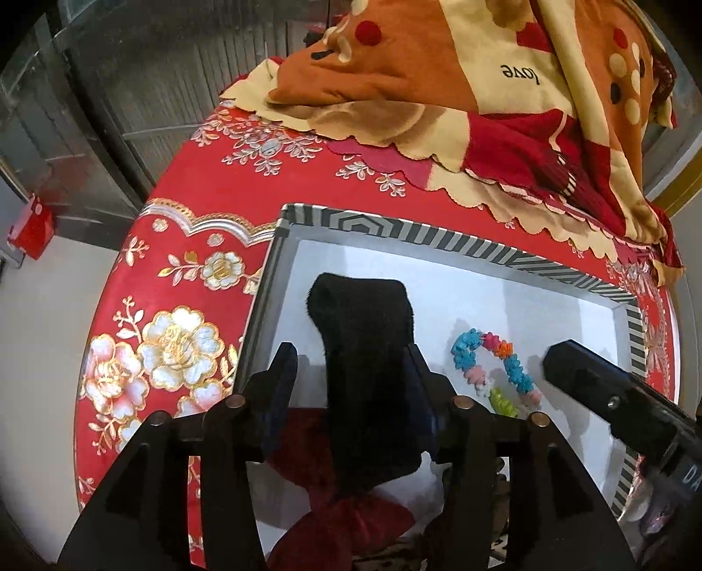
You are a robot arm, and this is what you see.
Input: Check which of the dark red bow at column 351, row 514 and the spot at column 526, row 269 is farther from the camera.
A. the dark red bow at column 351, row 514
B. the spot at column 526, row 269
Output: B
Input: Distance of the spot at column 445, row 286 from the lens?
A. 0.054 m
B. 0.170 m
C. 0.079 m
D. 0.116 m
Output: B
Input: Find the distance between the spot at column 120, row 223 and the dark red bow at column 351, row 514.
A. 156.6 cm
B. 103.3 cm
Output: A
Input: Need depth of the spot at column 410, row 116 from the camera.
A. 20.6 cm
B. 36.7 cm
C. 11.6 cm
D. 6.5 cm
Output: A
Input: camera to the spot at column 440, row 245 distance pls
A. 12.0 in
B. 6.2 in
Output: B
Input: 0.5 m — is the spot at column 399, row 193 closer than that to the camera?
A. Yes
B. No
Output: A
